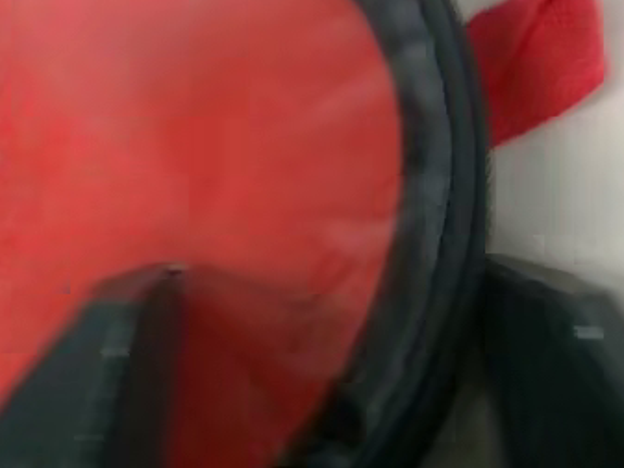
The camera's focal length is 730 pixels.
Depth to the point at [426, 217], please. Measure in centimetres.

Around 9.4 cm

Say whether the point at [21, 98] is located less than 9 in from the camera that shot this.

Yes

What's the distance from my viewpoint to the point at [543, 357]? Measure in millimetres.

Around 80 mm

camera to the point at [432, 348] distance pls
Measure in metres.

Around 0.087 m

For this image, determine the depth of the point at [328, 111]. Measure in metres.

Around 0.107 m

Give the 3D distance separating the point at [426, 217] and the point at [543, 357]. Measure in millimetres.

Around 23 mm

